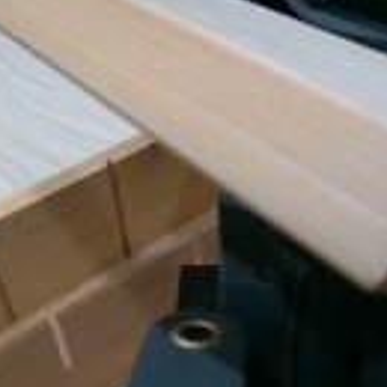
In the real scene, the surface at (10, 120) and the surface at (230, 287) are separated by 18.0 inches, point to point.
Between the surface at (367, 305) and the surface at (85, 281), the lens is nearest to the surface at (367, 305).
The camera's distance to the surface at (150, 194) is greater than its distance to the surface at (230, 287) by 10.6 inches.
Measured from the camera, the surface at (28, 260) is 12.5 inches away.
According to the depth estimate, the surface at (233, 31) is 23.4 inches from the camera.
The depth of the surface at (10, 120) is 20.0 inches.
